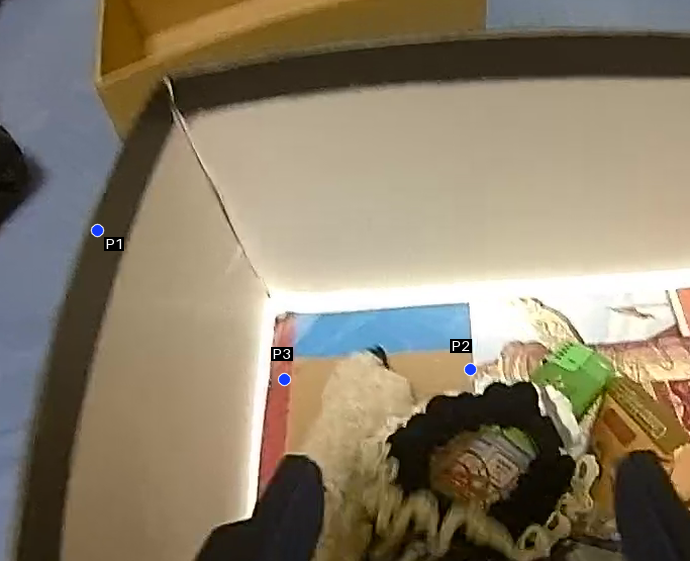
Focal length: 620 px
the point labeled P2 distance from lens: 9.0 inches.
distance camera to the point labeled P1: 5.9 inches.
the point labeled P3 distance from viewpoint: 9.5 inches.
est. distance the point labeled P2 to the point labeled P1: 5.6 inches.
